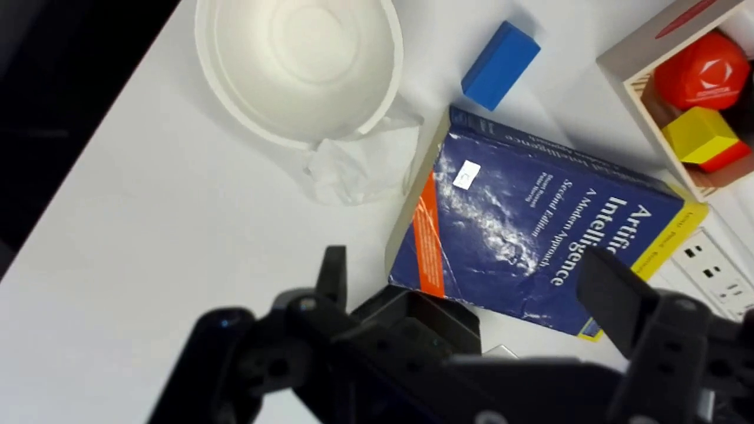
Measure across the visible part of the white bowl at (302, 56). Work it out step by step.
Actual size ≈ 14.8 cm
Edges: (205, 74), (400, 74)
Size in pixels = 400 - 205 = 195 px
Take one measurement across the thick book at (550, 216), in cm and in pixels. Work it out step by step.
Actual size ≈ 17.1 cm
Edges: (516, 316), (574, 151)
Size in pixels = sqrt((574 - 516)^2 + (316 - 151)^2) = 175 px
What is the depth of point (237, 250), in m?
0.485
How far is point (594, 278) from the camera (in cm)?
14.8
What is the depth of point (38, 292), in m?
0.546
